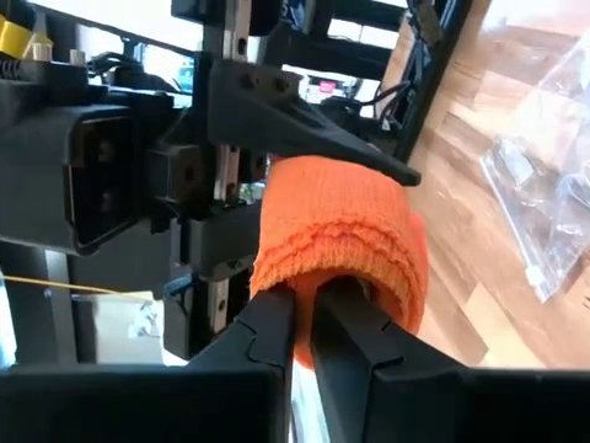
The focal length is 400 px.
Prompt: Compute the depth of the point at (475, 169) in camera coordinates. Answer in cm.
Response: about 44.2 cm

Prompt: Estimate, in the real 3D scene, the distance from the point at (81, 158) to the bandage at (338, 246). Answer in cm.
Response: about 8.7 cm

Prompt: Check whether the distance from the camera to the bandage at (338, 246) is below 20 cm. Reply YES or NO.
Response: YES

